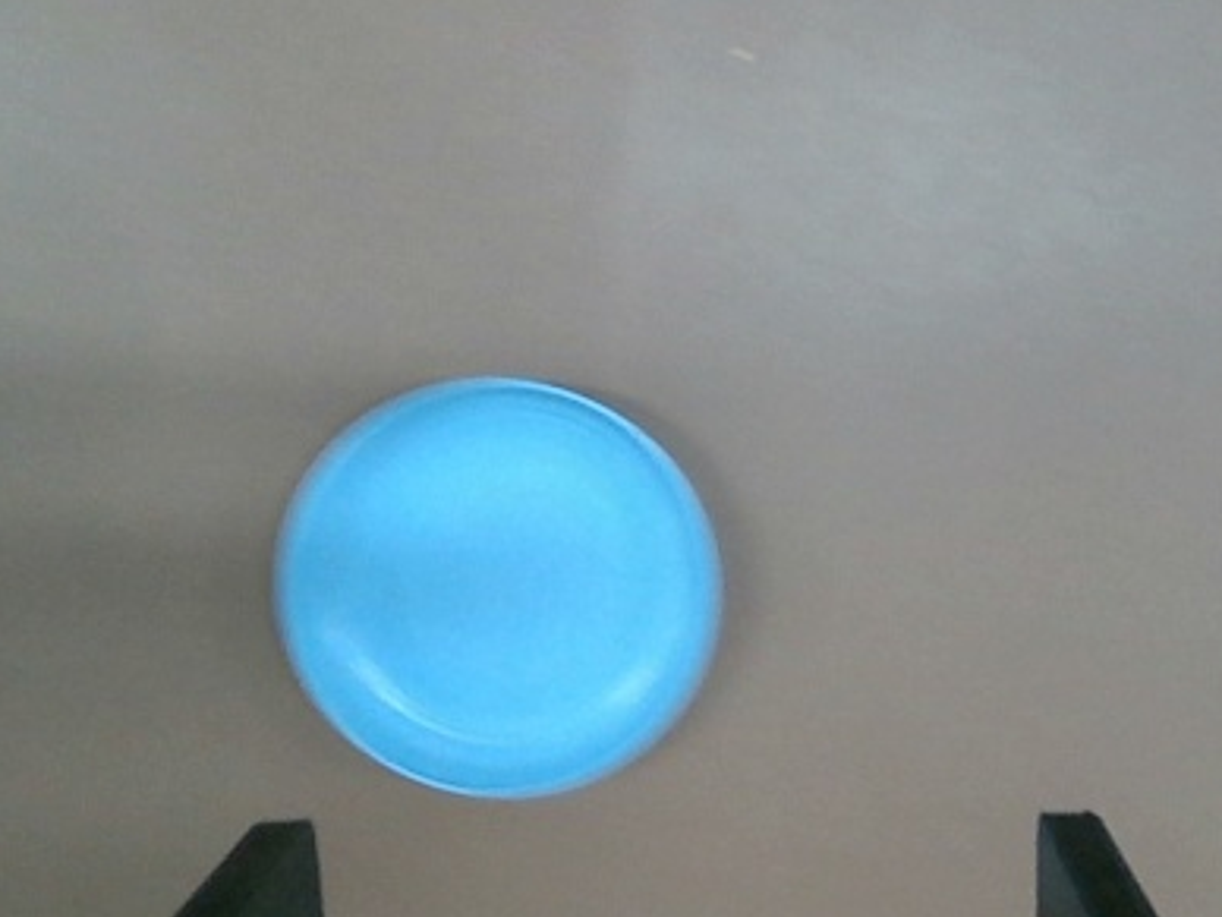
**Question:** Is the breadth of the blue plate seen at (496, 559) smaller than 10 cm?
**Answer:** Nope.

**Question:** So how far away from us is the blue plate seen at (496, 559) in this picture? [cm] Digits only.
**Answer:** 57.6

